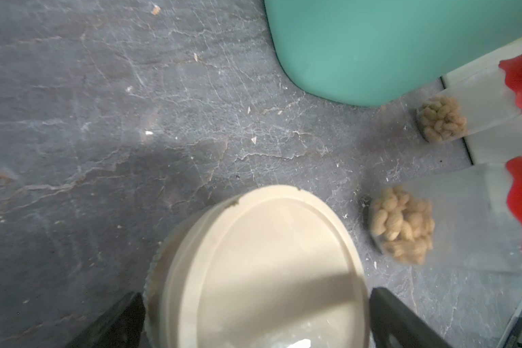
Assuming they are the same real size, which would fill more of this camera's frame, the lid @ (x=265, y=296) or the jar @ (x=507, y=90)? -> the lid
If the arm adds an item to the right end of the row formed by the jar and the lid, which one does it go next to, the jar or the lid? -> the jar
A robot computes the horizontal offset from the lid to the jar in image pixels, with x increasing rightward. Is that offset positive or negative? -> positive
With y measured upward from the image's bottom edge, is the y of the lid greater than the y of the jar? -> no
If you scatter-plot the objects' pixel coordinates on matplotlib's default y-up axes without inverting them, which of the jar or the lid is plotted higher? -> the lid
